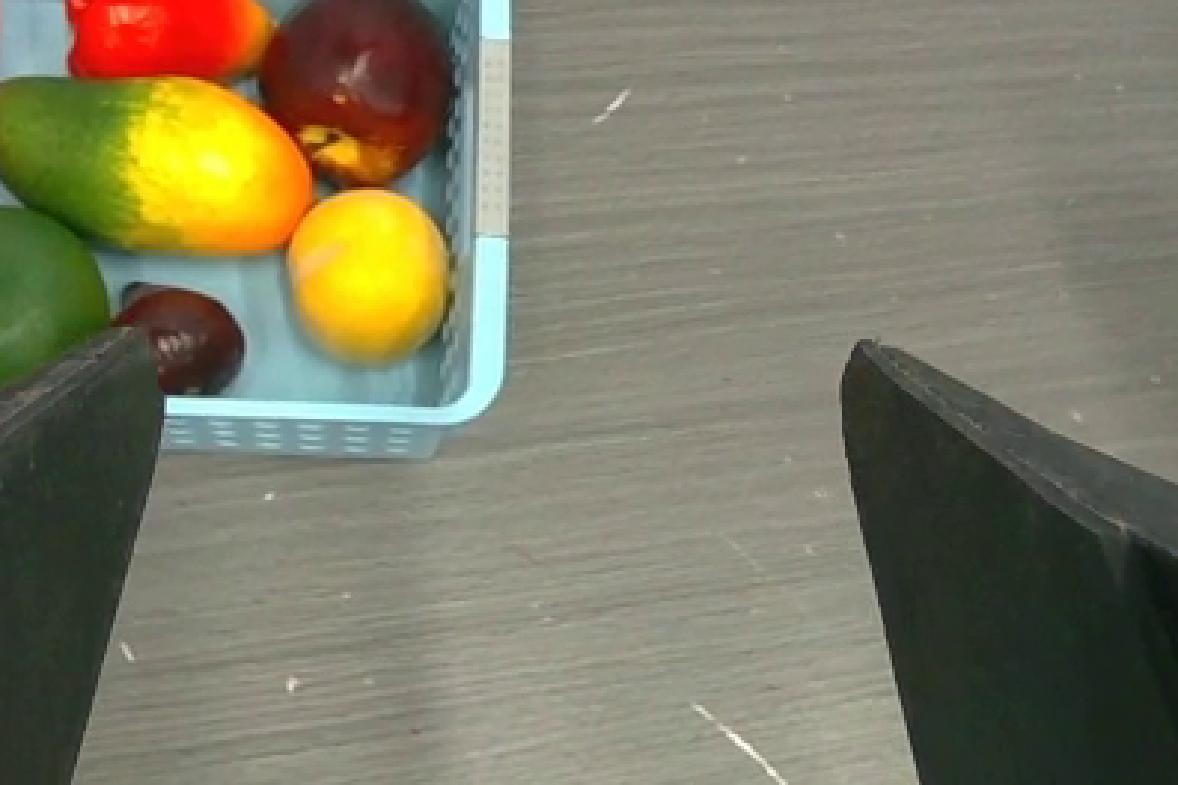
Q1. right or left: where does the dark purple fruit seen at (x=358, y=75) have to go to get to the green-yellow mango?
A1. left

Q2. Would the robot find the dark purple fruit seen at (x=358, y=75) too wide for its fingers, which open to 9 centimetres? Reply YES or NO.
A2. NO

